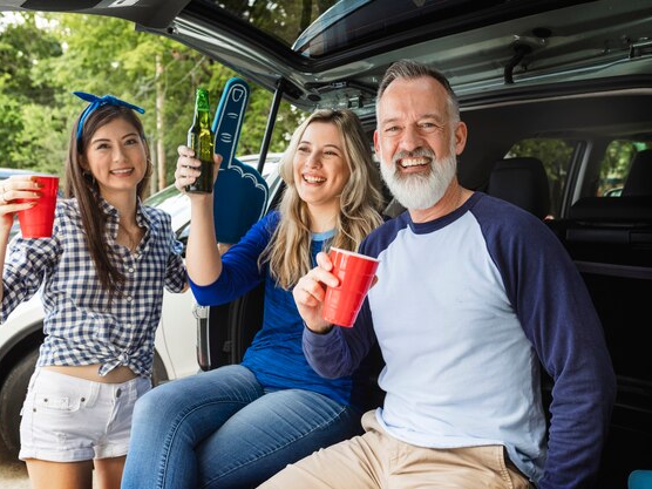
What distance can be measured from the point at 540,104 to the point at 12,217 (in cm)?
214

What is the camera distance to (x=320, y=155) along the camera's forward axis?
2232mm

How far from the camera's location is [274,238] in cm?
232

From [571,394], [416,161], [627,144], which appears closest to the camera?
[571,394]

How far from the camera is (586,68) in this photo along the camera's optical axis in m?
2.04

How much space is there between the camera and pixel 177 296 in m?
3.99

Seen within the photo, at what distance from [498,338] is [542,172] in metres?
1.77

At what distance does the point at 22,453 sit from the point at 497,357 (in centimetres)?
141

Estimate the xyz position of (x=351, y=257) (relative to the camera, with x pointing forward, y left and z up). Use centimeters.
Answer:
(145, -5, -3)

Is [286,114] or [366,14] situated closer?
[366,14]

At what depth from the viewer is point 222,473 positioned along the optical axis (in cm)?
192

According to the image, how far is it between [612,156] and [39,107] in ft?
39.0

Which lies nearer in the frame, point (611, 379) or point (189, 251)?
point (611, 379)

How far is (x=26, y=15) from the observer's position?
13539 millimetres

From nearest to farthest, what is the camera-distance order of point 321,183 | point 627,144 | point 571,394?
point 571,394
point 321,183
point 627,144

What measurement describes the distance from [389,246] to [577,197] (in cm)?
372

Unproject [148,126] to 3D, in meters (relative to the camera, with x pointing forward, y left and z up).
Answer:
(10.95, 2.86, 1.91)

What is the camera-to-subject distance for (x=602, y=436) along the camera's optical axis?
151cm

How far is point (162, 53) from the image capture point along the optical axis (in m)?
9.43

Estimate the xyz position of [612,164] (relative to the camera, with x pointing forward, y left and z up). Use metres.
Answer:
(8.91, -3.82, 1.06)

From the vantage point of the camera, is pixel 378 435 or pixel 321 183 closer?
pixel 378 435

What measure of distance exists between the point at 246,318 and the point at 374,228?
0.67 meters

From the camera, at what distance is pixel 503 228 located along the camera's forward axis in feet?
5.51
